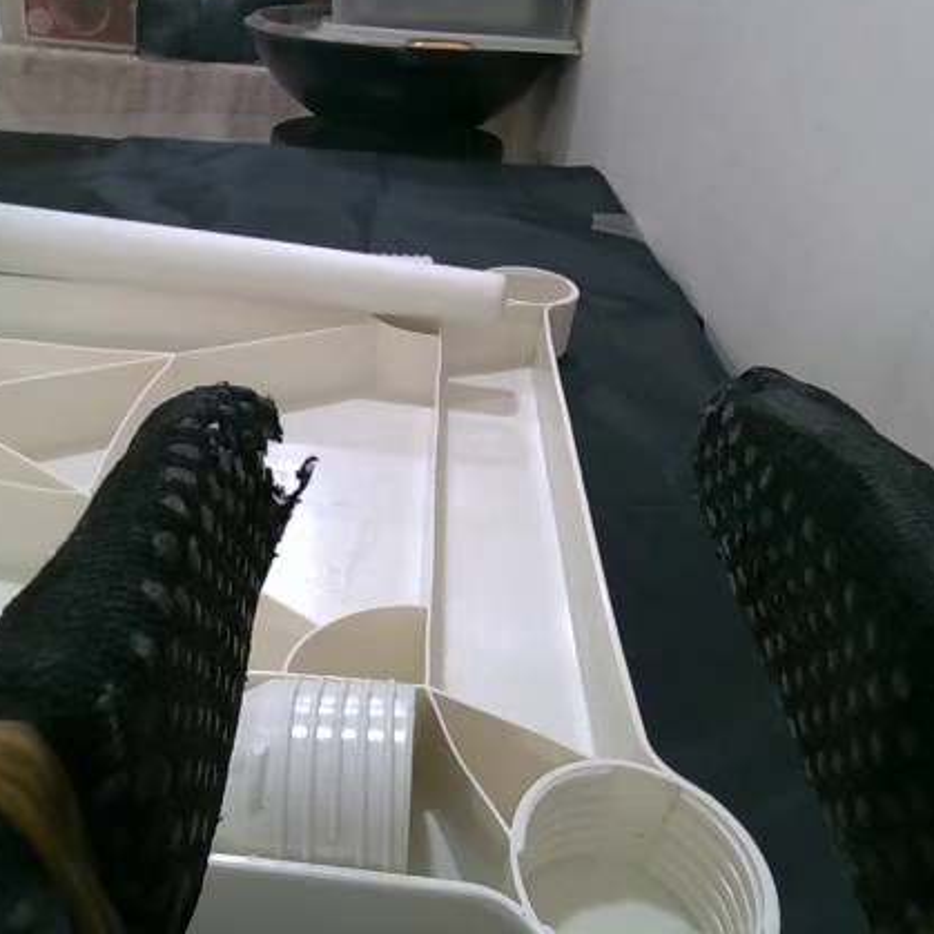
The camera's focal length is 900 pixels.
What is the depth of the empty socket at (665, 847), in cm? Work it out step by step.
Actual size: about 5.1 cm
Edge pixels: (511, 847), (754, 847)
Size in the image = 754 - 511 = 243 px
Distance = focal length * actual size / size in the image = 900 * 5.1 / 243 = 18.9 cm
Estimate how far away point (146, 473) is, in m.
0.08
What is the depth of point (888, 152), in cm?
34.4
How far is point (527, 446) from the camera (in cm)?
35.8
